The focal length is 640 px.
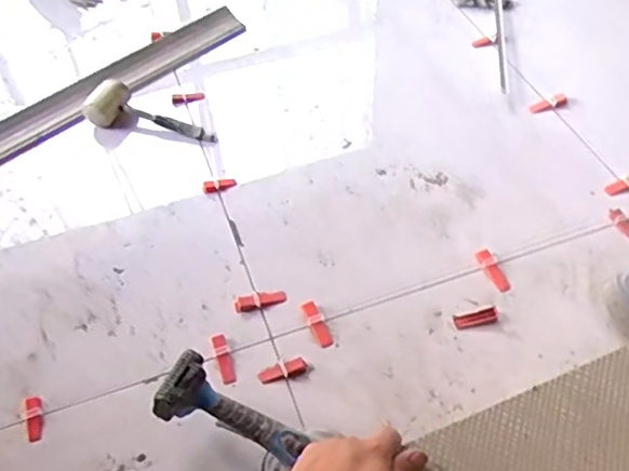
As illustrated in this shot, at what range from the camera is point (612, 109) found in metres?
1.861

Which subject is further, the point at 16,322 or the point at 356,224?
the point at 356,224

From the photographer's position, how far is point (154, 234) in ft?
3.970

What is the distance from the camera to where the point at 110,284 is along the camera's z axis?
46.60 inches

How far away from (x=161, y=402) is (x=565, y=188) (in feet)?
2.876

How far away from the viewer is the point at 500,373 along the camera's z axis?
1027 millimetres

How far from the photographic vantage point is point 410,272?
113.8 centimetres

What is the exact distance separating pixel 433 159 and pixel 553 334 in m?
0.533

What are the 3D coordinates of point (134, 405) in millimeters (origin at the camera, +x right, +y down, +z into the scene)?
(-281, 265, 993)

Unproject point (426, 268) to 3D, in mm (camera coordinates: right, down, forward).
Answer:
(201, 59, 1143)

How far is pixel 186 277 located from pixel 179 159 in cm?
39.2

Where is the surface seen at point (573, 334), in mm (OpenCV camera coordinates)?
(427, 163, 1051)

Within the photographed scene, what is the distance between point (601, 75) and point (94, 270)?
1.548 meters

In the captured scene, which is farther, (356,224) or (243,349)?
(356,224)

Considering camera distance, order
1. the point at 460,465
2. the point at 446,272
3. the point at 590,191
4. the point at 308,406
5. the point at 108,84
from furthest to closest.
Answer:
the point at 108,84, the point at 590,191, the point at 446,272, the point at 308,406, the point at 460,465

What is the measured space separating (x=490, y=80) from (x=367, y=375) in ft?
2.657

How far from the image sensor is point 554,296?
3.634ft

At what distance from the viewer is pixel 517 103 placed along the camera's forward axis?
142.6 cm

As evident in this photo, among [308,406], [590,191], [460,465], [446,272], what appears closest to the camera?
[460,465]

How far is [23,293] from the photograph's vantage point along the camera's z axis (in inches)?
48.52

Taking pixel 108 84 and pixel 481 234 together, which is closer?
pixel 481 234

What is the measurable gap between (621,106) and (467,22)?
1.804 feet

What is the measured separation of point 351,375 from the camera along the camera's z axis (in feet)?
3.389
